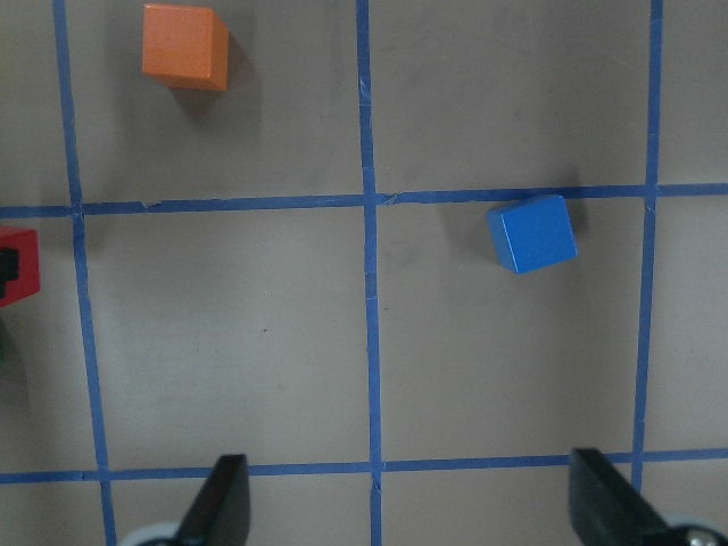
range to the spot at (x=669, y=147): 0.440 meters
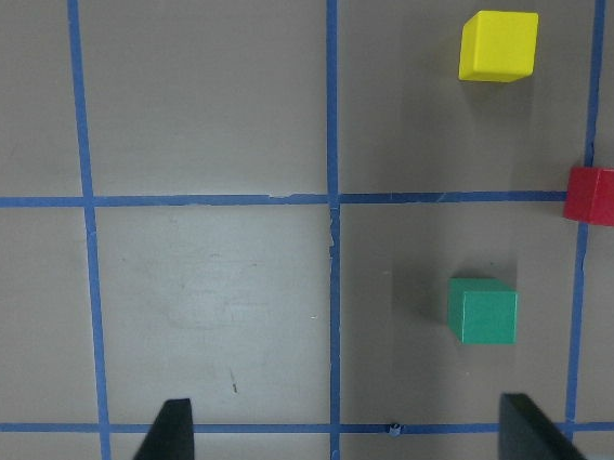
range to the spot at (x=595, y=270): 0.494 meters
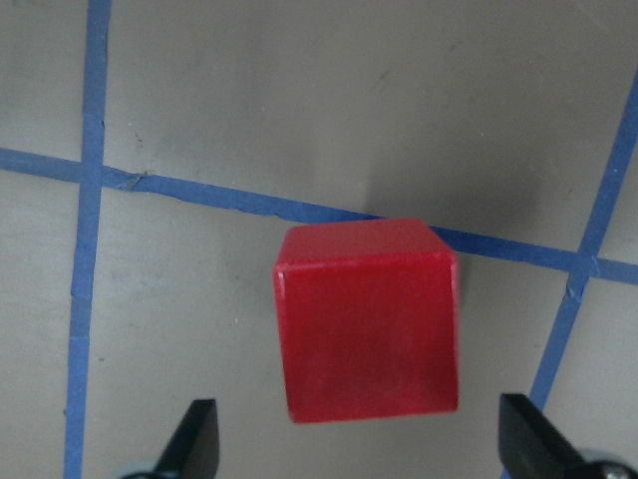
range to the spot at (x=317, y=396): 0.136 meters
